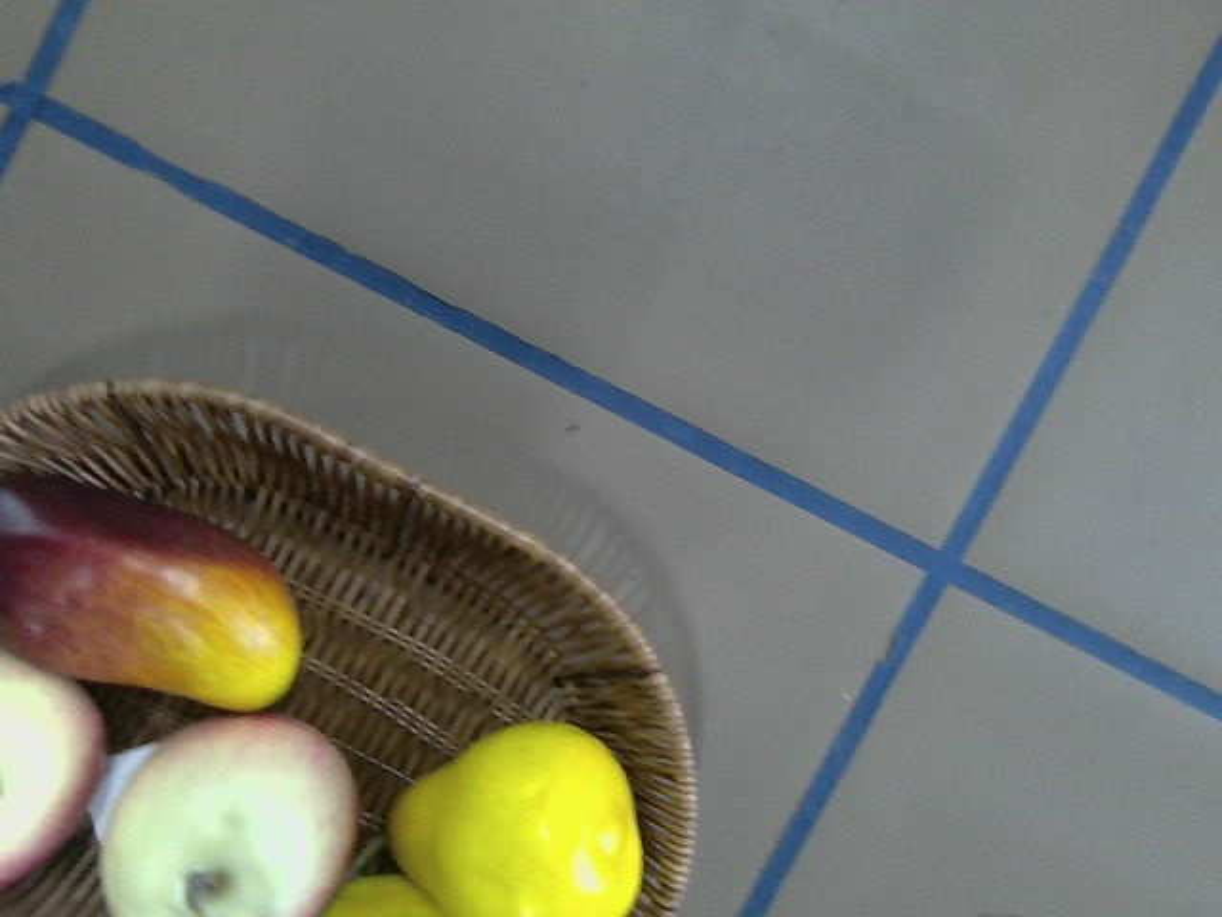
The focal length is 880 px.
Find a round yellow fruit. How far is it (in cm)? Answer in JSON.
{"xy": [520, 830], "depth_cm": 26.6}
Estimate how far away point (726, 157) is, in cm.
33.5
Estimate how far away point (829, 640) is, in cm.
35.0
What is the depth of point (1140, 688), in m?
0.355
